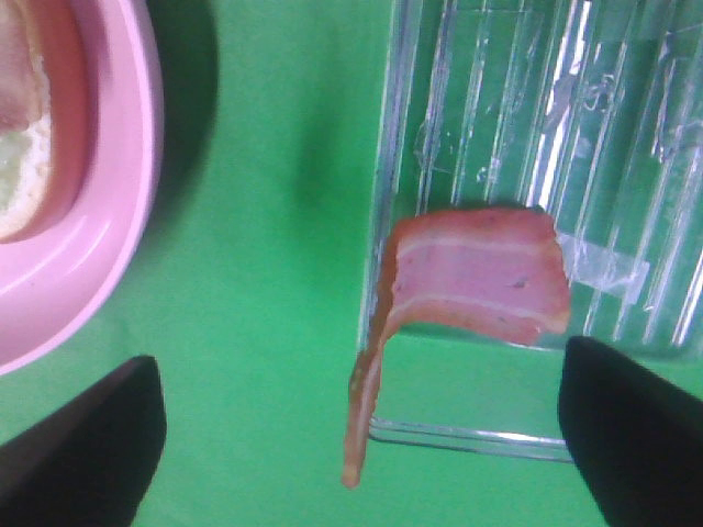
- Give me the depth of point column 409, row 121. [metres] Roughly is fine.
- about 0.18 metres
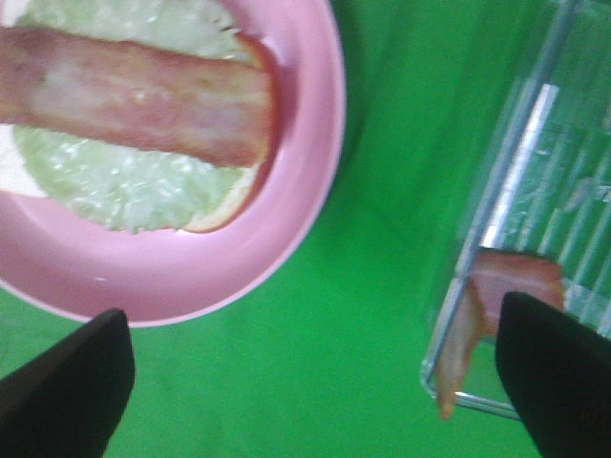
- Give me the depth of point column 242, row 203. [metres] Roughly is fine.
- about 0.23 metres
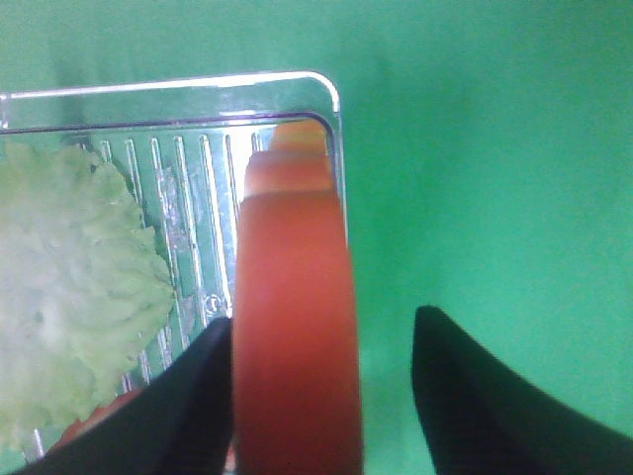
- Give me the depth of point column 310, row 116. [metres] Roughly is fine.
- about 0.20 metres
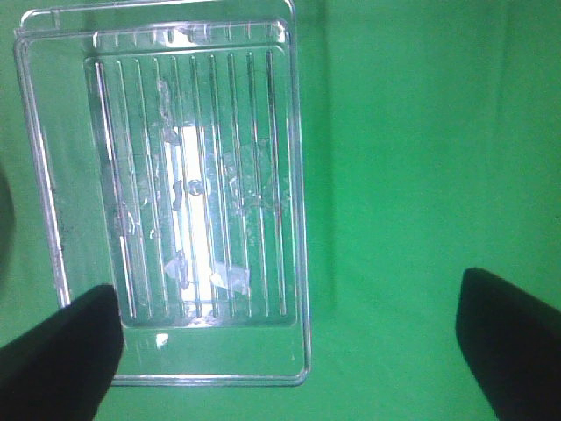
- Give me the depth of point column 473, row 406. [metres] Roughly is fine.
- about 0.29 metres
